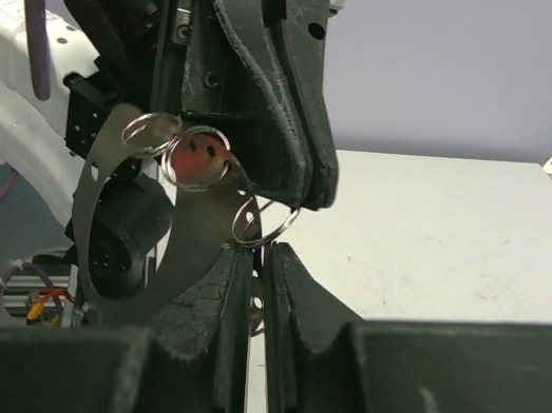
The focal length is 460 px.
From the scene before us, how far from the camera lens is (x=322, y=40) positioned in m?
0.175

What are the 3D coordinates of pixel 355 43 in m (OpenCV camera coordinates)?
(0.112, -0.231, 0.644)

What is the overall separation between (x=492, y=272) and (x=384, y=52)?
347 millimetres

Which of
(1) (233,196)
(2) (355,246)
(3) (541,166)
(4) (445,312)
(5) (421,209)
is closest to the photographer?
(1) (233,196)

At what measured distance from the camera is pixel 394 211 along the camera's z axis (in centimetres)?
68.5

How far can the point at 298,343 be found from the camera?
6.9 centimetres

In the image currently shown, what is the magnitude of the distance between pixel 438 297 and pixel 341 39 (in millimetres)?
371

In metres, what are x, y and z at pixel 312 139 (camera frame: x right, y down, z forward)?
(0.010, -0.019, 0.129)

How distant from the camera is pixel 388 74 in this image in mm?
692

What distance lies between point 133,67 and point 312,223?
0.398 m

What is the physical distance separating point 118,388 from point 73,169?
14.90 inches

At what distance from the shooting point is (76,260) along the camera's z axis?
48.2 centimetres

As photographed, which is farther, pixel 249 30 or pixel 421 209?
pixel 421 209

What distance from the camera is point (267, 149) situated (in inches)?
5.44

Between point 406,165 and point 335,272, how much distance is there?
288mm

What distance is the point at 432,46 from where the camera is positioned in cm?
66.5

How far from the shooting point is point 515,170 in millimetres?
842

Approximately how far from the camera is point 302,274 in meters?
0.110

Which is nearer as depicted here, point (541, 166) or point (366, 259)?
point (366, 259)

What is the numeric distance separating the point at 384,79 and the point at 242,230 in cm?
61.1

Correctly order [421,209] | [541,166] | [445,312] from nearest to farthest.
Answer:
[445,312], [421,209], [541,166]

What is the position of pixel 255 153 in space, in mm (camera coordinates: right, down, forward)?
(-6, -17, 145)

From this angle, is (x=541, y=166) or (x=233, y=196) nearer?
(x=233, y=196)
